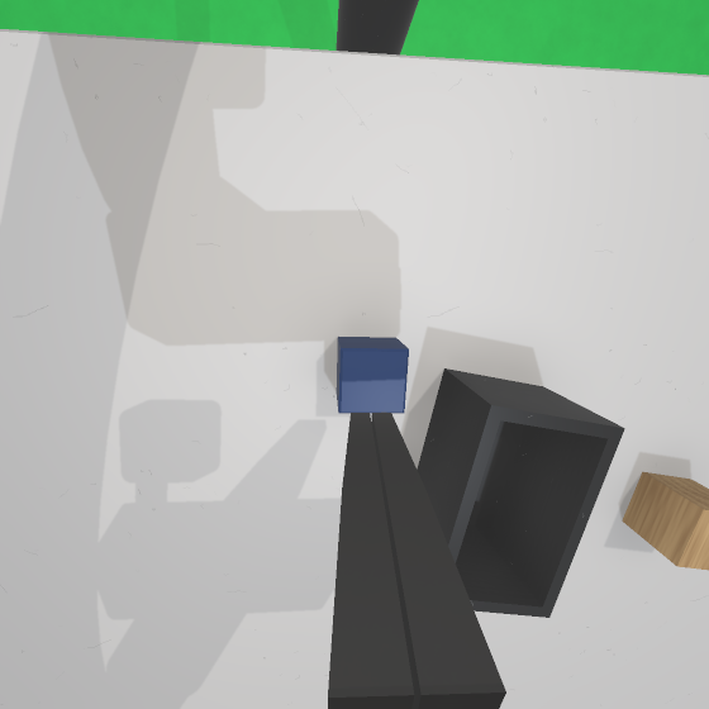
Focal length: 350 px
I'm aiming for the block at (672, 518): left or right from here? right
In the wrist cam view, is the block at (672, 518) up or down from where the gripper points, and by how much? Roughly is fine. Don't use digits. down: ninety-five millimetres
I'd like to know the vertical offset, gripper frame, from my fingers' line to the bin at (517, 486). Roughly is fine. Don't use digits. down: seventy-nine millimetres
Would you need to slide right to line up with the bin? yep
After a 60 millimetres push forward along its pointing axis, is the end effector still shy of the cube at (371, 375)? nope
